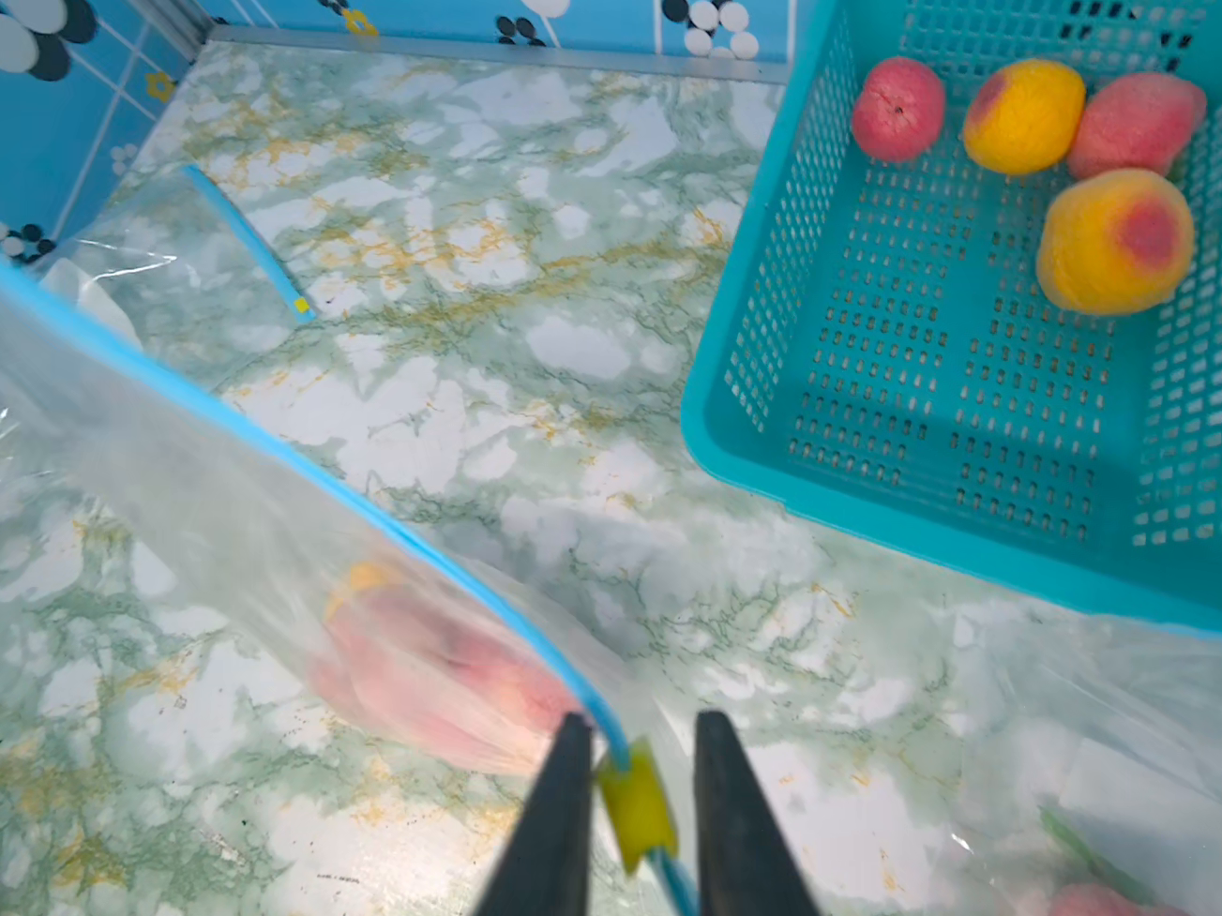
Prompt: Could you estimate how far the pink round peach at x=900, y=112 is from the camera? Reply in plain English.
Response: 415mm or so.

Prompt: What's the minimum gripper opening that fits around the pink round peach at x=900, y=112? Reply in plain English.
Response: My estimate is 57mm.

